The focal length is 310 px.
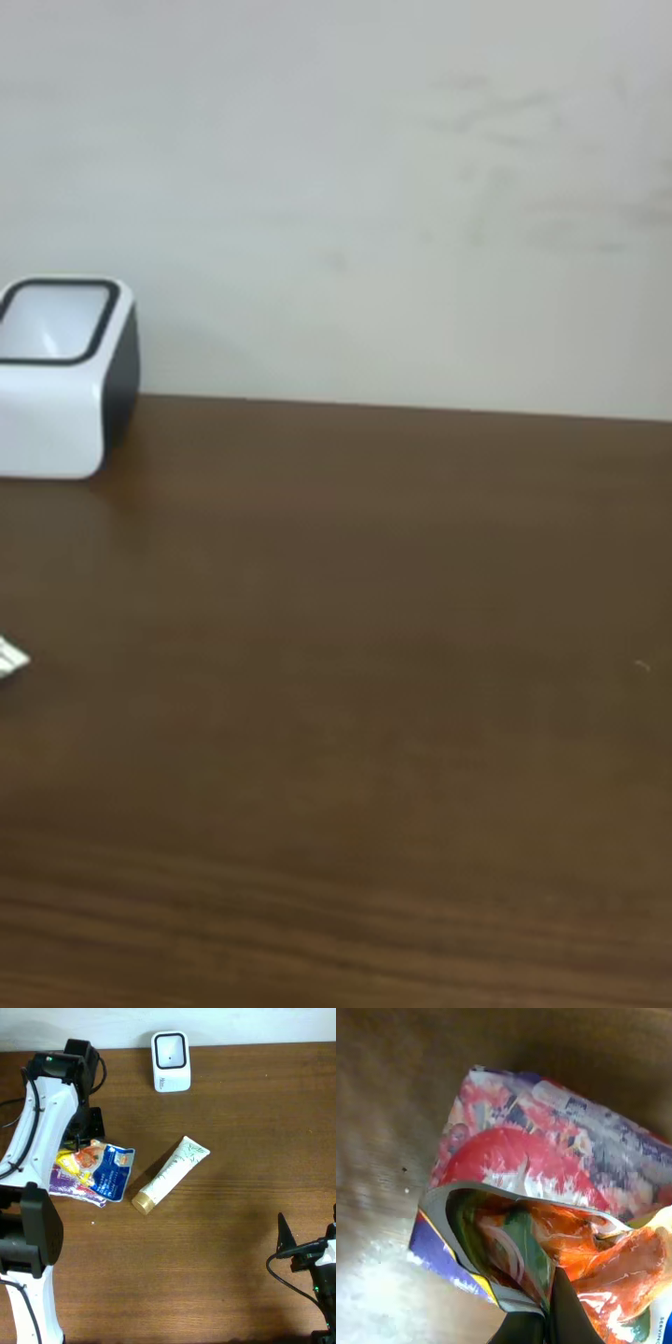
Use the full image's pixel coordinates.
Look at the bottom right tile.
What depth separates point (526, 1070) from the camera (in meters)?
0.182

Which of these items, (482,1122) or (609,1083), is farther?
(609,1083)

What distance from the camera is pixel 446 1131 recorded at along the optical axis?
0.152 m

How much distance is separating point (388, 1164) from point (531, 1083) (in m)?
0.136

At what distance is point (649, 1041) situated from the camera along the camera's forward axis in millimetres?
158

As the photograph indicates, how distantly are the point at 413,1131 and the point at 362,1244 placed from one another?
113mm

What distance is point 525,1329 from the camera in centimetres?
6.3

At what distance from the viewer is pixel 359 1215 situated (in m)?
0.258

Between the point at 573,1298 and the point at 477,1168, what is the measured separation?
0.082m

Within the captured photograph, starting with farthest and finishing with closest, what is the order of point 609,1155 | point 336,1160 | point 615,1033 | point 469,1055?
point 336,1160, point 469,1055, point 615,1033, point 609,1155

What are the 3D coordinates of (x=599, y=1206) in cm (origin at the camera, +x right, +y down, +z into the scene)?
(4.2, 1.4, 13.3)

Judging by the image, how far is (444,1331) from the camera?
0.285 m

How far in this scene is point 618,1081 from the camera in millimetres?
170

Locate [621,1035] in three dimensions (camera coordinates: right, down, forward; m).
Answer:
(0.064, -0.077, 0.161)

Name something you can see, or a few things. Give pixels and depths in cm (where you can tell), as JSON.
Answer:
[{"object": "purple packet", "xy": [558, 1148], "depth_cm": 13.4}, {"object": "orange-and-blue snack pouch", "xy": [626, 1262]}]

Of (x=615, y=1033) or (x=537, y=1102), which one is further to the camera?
(x=615, y=1033)

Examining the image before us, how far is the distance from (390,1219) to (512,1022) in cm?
16.8

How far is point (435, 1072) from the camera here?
0.198m
